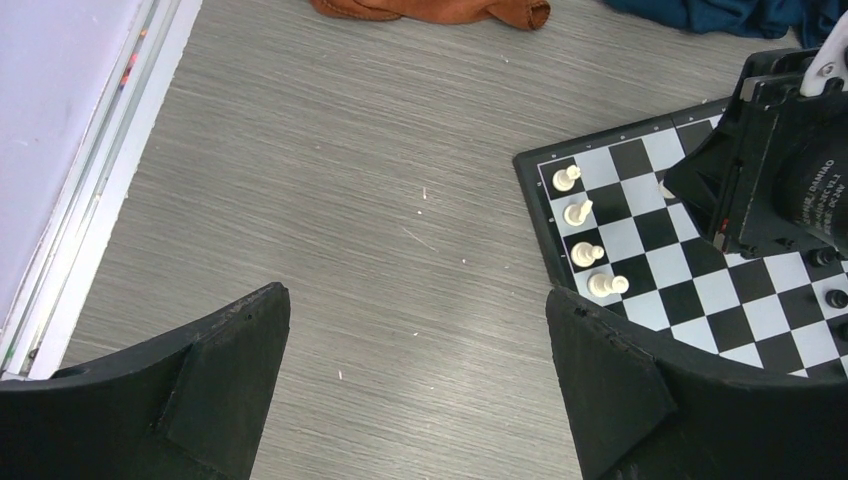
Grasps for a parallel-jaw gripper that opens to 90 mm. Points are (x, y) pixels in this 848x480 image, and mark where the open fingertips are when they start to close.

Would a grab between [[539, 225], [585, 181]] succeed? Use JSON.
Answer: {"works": false, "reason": "slips"}

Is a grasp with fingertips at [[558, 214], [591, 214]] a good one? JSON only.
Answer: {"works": true}

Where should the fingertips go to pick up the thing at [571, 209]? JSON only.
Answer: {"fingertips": [[556, 215], [593, 213]]}

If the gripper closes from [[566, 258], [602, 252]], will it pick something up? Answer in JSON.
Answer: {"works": true}

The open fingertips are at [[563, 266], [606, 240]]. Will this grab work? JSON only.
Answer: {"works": true}

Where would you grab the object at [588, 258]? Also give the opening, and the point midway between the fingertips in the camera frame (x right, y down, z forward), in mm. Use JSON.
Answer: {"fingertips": [[562, 264], [608, 246]], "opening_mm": 41, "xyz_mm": [130, 10, 347]}

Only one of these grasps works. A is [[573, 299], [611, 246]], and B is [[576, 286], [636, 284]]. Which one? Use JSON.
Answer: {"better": "B", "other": "blocked"}

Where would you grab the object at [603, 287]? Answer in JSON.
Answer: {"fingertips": [[592, 294], [617, 269]]}

